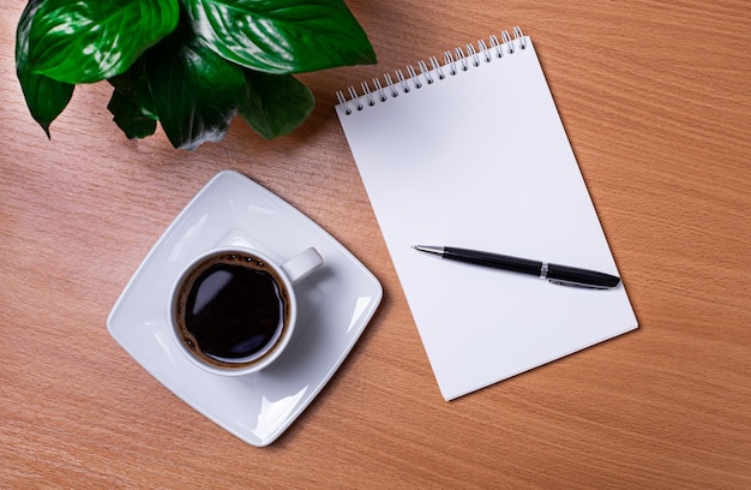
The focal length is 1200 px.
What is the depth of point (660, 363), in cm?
79.9
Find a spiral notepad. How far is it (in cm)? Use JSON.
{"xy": [487, 201], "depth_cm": 79.7}
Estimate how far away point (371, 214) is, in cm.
79.6
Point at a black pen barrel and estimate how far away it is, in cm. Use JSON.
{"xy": [493, 261], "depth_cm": 78.7}
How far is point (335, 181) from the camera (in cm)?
79.6
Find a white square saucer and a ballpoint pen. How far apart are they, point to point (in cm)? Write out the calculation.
White square saucer: at (316, 293), depth ≈ 78.5 cm
Ballpoint pen: at (526, 267), depth ≈ 78.8 cm
Difference across the image ≈ 13.9 cm
Depth difference = 78.8 - 78.5 = 0.3 cm
Straight-line distance = √(difference across the image² + depth difference²) = √(13.9² + 0.3²) = 13.9 cm
